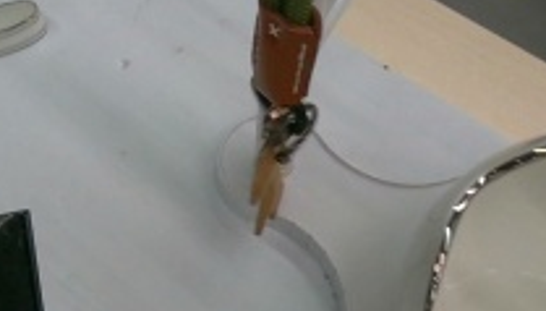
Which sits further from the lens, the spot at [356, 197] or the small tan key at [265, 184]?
spot at [356, 197]
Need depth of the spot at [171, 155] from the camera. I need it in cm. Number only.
29.7
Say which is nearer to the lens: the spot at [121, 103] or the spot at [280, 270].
spot at [280, 270]
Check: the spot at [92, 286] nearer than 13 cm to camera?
no
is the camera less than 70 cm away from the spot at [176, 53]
yes
